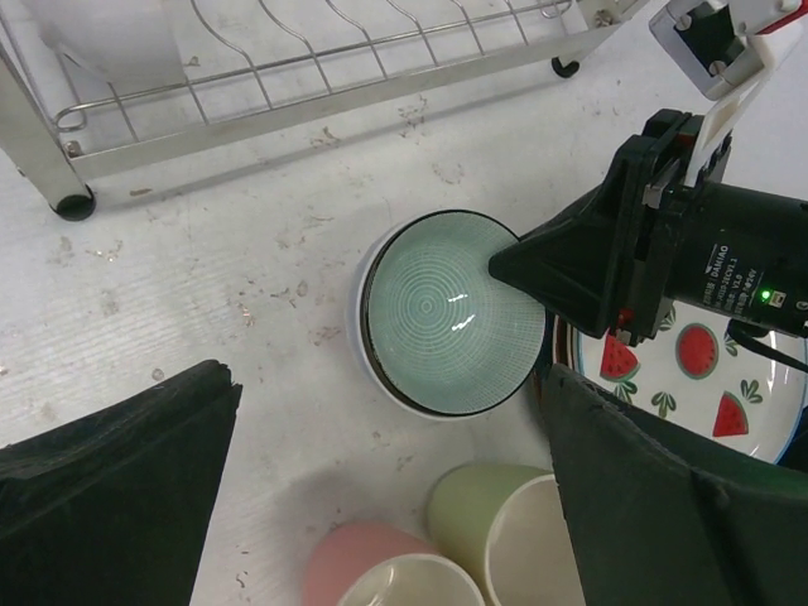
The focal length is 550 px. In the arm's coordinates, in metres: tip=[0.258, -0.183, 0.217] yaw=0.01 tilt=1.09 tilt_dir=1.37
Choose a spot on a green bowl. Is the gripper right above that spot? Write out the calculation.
Green bowl: at (452, 327)
Where the gripper would land: (275, 387)
Gap right in the image ≈ 0.095 m
Gap up in the image ≈ 0.036 m
Image right, in the arm's axes = (cos(yaw), sin(yaw)) = (cos(0.01), sin(0.01)) = (1.000, 0.010)
Image up, in the arm's axes = (-sin(yaw), cos(yaw)) = (-0.010, 1.000)
Move = gap right · image right + gap up · image up = 0.095 · (1.000, 0.010) + 0.036 · (-0.010, 1.000) = (0.095, 0.037) m
New position = tip + move = (0.258, -0.183) + (0.095, 0.037) = (0.353, -0.146) m
Distance to move = √(0.095² + 0.037²) = 0.102 m
Lined up (within 0.02 m)? 0.102 ≥ 0.02, so no
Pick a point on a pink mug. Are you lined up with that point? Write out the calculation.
Pink mug: at (374, 564)
Where the gripper would land: (275, 387)
Gap right in the image ≈ 0.034 m
Gap up in the image ≈ -0.082 m
Image right, in the arm's axes = (cos(yaw), sin(yaw)) = (cos(0.01), sin(0.01)) = (1.000, 0.010)
Image up, in the arm's axes = (-sin(yaw), cos(yaw)) = (-0.010, 1.000)
Move = gap right · image right + gap up · image up = 0.034 · (1.000, 0.010) + (-0.082) · (-0.010, 1.000) = (0.035, -0.082) m
New position = tip + move = (0.258, -0.183) + (0.035, -0.082) = (0.293, -0.265) m
Distance to move = √(0.035² + (-0.082)²) = 0.089 m
Lined up (within 0.02 m)? 0.089 ≥ 0.02, so no
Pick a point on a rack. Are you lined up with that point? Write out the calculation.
Rack: at (282, 70)
Where the gripper would land: (275, 387)
Gap right in the image ≈ -0.006 m
Gap up in the image ≈ 0.211 m
Image right, in the arm's axes = (cos(yaw), sin(yaw)) = (cos(0.01), sin(0.01)) = (1.000, 0.010)
Image up, in the arm's axes = (-sin(yaw), cos(yaw)) = (-0.010, 1.000)
Move = gap right · image right + gap up · image up = -0.006 · (1.000, 0.010) + 0.211 · (-0.010, 1.000) = (-0.008, 0.211) m
New position = tip + move = (0.258, -0.183) + (-0.008, 0.211) = (0.250, 0.028) m
Distance to move = √((-0.008)² + 0.211²) = 0.211 m
Lined up (within 0.02 m)? 0.211 ≥ 0.02, so no
